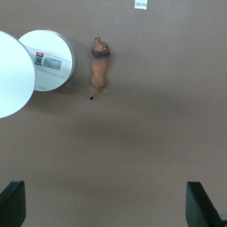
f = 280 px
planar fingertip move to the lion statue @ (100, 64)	3.2 cm left / 7.0 cm up
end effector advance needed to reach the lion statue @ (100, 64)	34.1 cm
